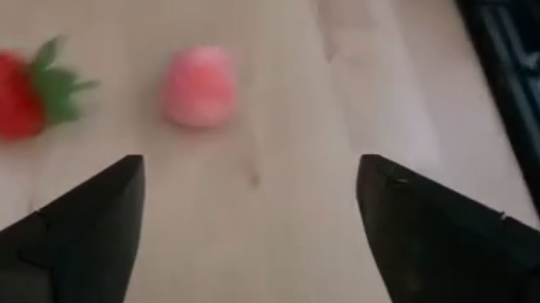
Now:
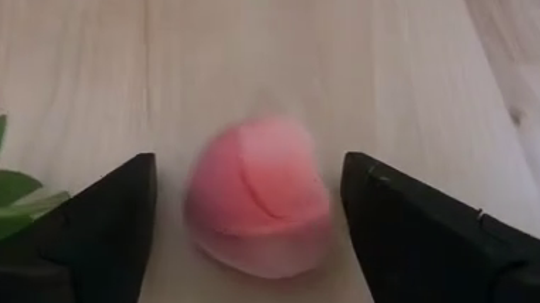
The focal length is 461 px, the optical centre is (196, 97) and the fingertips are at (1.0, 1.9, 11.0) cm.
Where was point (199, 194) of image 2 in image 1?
[167, 82]
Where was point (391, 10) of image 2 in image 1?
out of view
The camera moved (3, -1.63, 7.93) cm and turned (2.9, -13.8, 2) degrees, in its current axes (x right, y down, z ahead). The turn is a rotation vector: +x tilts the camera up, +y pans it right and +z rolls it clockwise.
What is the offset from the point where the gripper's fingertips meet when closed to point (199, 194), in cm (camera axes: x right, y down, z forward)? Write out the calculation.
Same point in image 1: (167, 82)
Lens distortion: small
Without the rotation = (167, 82) rotated by (-2.9, 13.8, -2) degrees = (279, 104)
Parallax in y = 104 - 194 = -90 px
Pixels from centre = 104 - 97 = 7 px
Depth = (focal length * move down - pixels from centre * move ahead) / parallax = (461 * (-1.63) - 7 * 7.93) / (-90) = (-751.43 - 55.51) / (-90) = -806.94 / (-90) = 9.0 cm
Right of the camera = (x - centre x) * depth / focal length = (199 - 196) * 9.0 / 461 = 0.1 cm
Down from the camera = (y - centre y) * depth / focal length = (194 - 97) * 9.0 / 461 = 1.9 cm
From the fingertips = (right, down, depth) - fingertips = (0.1, 1.9, 9.0) - (1.0, 1.9, 11.0) = (-0.9, 0.0, -2.0) cm
If I closed now, would that point be between the fingertips? yes
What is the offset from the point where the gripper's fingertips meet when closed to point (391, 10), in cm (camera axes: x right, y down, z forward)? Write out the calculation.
Same point in image 1: out of view, so can't triangulate
Depth by eye ≈ 13.3 cm
Right of the camera = (x - centre x) * depth / focal length = (391 - 196) * 13.3 / 461 = 5.6 cm
Down from the camera = (y - centre y) * depth / focal length = (10 - 97) * 13.3 / 461 = -2.5 cm
From the fingertips = (right, down, depth) - fingertips = (5.6, -2.5, 13.3) - (1.0, 1.9, 11.0) = (4.6, -4.4, 2.3) cm
If I closed now, would that point be between the fingertips? no
